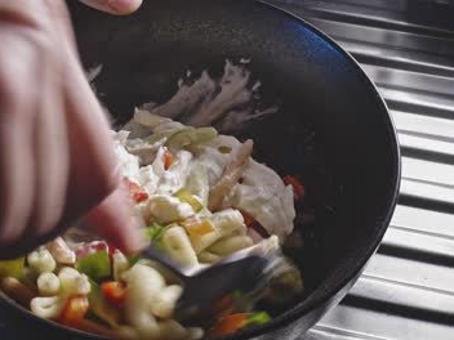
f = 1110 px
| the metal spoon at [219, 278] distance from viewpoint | 597 millimeters |
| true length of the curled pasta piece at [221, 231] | 34 millimeters |
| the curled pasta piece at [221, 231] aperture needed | 14 millimeters |
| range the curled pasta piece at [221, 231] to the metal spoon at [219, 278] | 57 millimeters |
